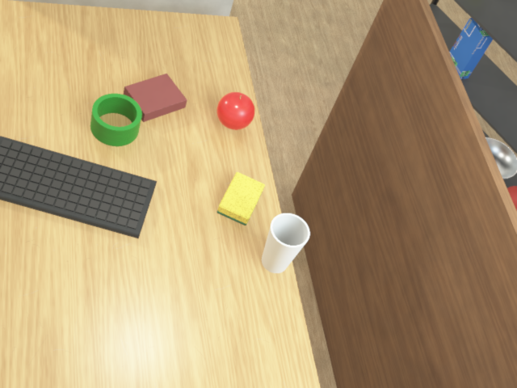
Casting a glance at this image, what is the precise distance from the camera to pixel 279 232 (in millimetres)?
1435

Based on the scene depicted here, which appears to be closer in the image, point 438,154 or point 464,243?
point 464,243

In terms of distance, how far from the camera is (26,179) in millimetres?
1419

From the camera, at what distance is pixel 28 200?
1396 mm

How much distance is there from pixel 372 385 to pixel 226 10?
0.991 metres

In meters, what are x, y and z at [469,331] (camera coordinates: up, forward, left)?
(-0.266, 1.529, -0.410)

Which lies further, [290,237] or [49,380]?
[290,237]

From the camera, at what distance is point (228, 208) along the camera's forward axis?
148.0cm

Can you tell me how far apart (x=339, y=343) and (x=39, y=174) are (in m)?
1.041

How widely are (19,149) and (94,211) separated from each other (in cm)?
18.9

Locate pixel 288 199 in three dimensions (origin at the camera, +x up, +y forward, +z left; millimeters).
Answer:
(-17, 2508, -96)

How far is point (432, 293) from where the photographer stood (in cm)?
166.6

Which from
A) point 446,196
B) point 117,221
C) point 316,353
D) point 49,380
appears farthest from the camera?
point 316,353

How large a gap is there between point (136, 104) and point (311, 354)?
588mm

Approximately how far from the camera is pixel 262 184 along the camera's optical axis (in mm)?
1534

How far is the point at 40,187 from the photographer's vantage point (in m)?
1.414

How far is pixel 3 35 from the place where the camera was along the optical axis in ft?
5.353
